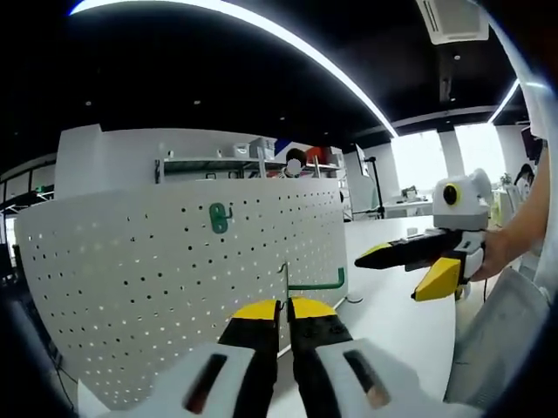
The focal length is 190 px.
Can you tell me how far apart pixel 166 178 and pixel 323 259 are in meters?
2.549

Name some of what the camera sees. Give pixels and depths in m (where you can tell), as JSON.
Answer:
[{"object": "white pegboard", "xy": [157, 288], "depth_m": 0.187}, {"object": "green hook", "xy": [316, 286]}]

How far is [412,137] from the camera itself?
4182 mm

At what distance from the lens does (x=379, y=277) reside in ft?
1.956

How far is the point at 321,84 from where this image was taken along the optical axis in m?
2.410

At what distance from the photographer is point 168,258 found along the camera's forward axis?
20.4 centimetres

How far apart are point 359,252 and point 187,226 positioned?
913 millimetres

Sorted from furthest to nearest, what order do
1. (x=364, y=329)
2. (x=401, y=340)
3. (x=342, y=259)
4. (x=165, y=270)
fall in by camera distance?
(x=342, y=259), (x=364, y=329), (x=401, y=340), (x=165, y=270)

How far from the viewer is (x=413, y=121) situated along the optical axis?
11.542 feet

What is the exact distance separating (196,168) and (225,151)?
0.670m

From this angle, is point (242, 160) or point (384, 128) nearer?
point (242, 160)

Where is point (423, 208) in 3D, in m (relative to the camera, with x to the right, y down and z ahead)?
(2.833, -0.087, 2.884)

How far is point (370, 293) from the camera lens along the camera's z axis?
0.502 metres

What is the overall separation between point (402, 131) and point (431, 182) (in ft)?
5.666

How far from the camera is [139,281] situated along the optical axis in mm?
171

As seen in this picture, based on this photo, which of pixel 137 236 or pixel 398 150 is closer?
pixel 137 236

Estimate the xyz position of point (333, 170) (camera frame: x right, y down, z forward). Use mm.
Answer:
(1333, -1091, 4503)

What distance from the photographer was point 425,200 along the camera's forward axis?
281.2 centimetres
